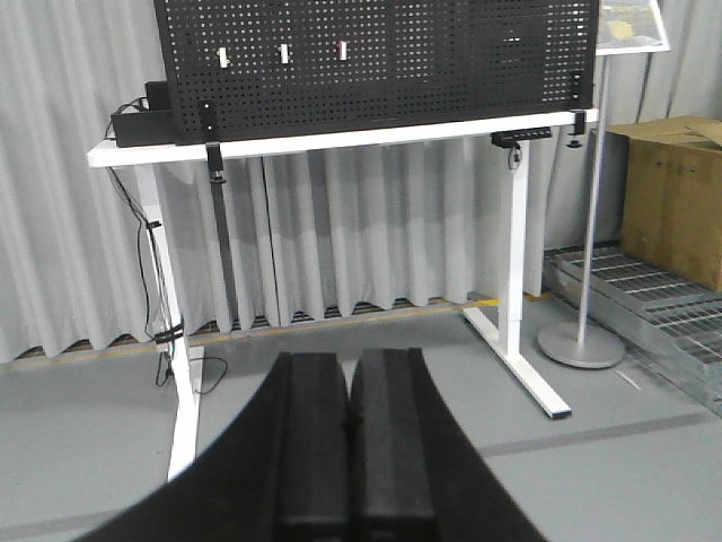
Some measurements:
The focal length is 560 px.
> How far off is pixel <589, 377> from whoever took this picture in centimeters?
176
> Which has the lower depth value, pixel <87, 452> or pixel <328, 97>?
pixel <328, 97>
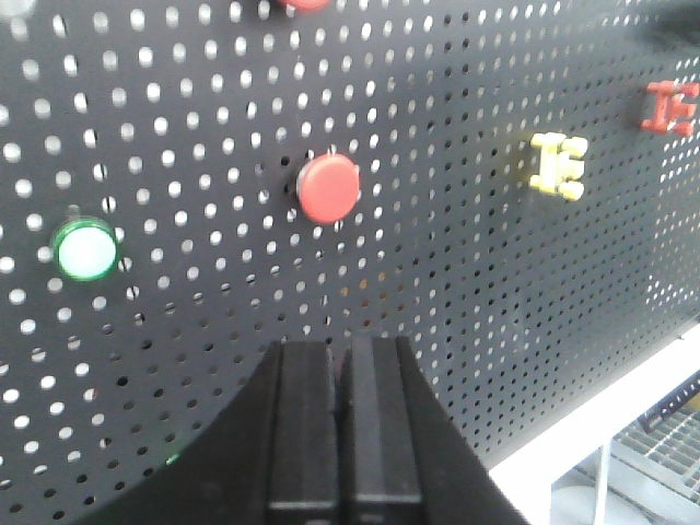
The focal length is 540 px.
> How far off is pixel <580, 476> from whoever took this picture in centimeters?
149
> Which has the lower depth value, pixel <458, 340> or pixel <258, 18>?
pixel <258, 18>
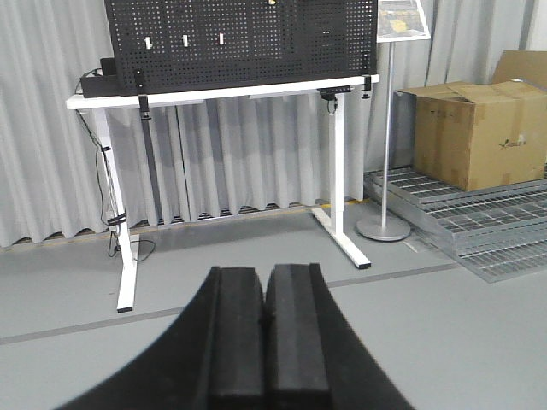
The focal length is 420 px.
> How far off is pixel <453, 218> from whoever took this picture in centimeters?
204
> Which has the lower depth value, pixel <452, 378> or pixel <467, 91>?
pixel <452, 378>
